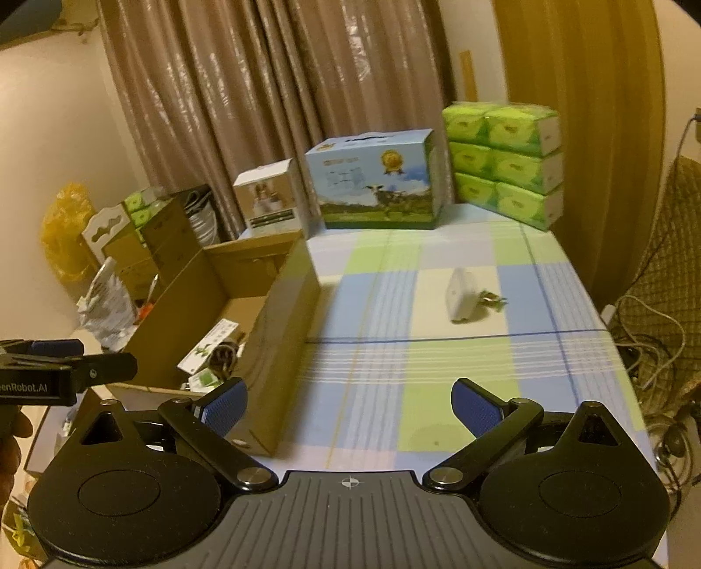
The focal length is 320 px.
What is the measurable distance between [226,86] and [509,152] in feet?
4.787

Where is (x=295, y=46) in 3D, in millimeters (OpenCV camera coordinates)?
(-247, -1191, 1167)

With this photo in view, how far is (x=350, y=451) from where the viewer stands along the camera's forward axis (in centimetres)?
35.1

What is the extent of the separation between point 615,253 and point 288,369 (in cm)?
97.5

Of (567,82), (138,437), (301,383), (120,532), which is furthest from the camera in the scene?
(567,82)

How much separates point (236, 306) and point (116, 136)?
1874 millimetres

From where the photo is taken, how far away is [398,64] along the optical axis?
1.207 metres

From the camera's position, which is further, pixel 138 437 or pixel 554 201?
pixel 554 201

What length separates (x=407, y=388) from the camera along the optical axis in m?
0.407

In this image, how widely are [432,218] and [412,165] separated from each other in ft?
0.411

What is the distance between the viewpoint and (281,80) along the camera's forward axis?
1.264 meters

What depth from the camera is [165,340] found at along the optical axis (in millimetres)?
467

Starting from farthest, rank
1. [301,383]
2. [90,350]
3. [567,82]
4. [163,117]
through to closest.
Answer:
[163,117], [90,350], [567,82], [301,383]

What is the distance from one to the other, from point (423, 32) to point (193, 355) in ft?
4.929

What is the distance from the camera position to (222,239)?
72.38 inches

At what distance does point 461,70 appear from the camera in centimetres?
87.2

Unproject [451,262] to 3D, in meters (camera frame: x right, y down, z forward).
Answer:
(0.190, -0.075, 0.589)

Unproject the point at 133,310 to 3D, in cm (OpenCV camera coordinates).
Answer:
(-88.1, 3.1, 113.7)

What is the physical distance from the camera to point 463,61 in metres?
0.829

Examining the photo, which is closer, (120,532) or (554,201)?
(120,532)

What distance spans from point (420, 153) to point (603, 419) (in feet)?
2.040

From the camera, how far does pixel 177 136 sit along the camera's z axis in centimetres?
155.0

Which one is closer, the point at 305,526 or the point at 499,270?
the point at 305,526
